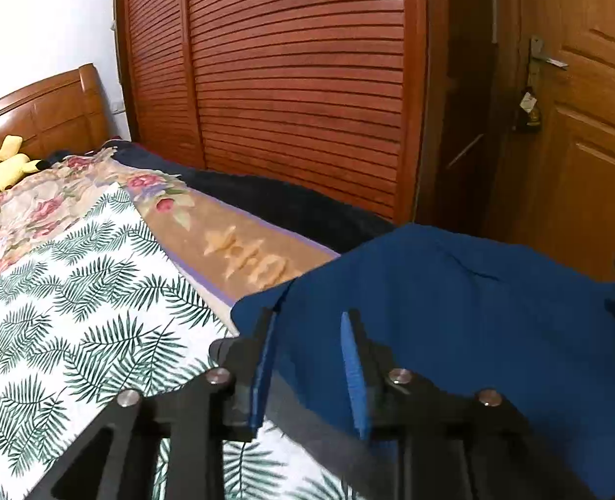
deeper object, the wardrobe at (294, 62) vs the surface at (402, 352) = The wardrobe at (294, 62).
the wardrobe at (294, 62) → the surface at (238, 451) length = 63 centimeters.
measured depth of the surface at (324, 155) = 59 centimeters.
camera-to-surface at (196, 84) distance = 75 centimeters.
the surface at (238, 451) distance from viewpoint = 25 centimeters.
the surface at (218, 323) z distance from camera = 39 centimeters.
